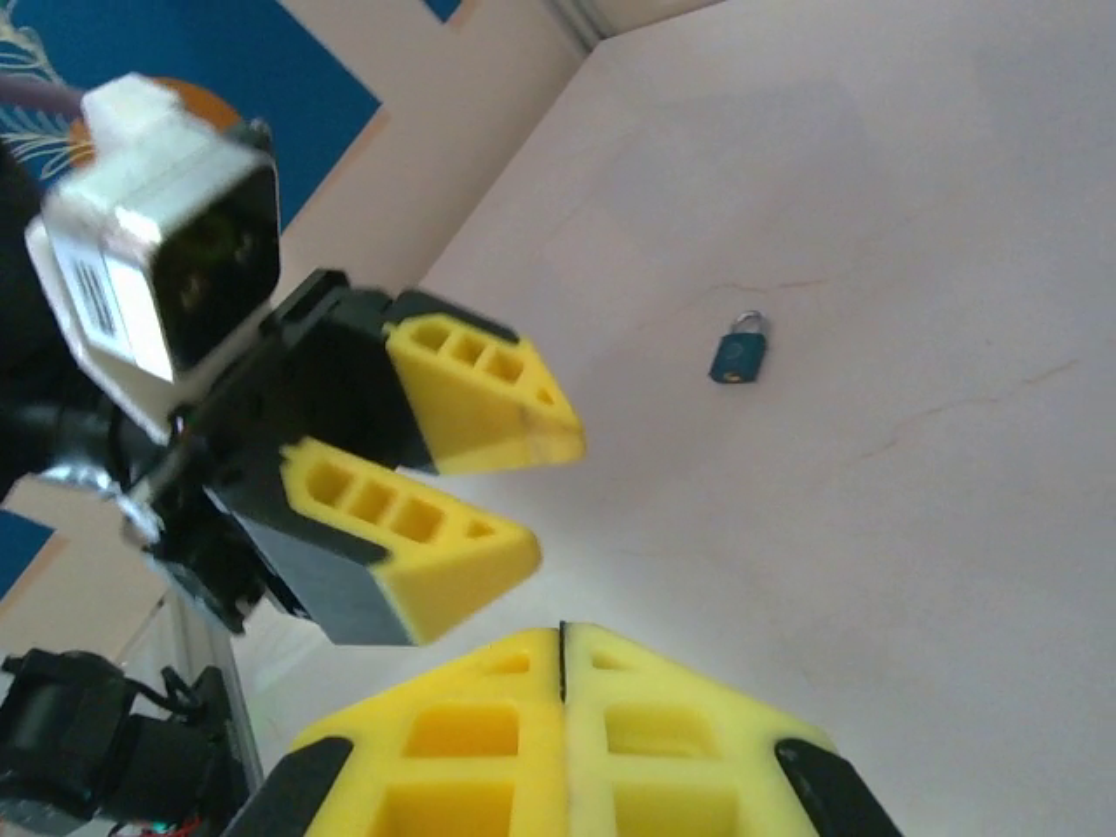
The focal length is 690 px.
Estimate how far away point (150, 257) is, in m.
0.134
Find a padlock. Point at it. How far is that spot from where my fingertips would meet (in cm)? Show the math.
Where the fingertips would meet: at (564, 663), depth ~ 9.4 cm
Padlock: at (741, 354), depth ~ 34.5 cm
Forward = object depth - fingertip depth = 34.5 - 9.4 = 25.1 cm
Right of the fingertips ~ 9.3 cm
Down from the fingertips ~ -6.6 cm
Distance = sqrt(forward**2 + right**2 + down**2) = sqrt(25.1**2 + 9.3**2 + (-6.6)**2) = 27.6 cm
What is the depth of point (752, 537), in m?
0.296
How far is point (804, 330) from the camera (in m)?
0.339
